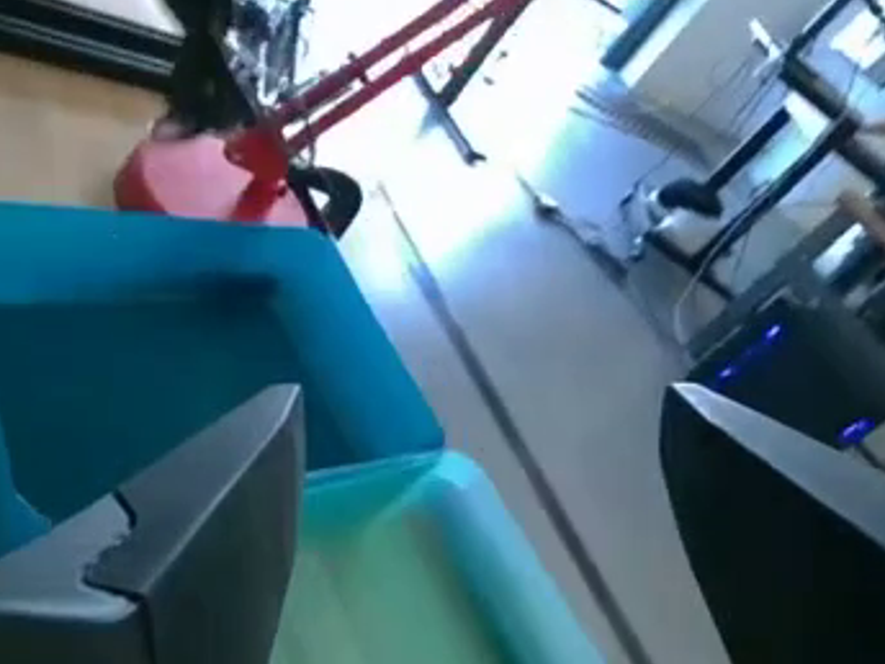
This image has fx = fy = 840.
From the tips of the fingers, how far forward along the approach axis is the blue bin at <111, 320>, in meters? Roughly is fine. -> Around 0.37 m
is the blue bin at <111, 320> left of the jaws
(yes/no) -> Yes
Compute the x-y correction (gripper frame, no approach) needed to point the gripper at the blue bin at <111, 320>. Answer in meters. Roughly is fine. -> Left by 0.20 m, then down by 0.15 m
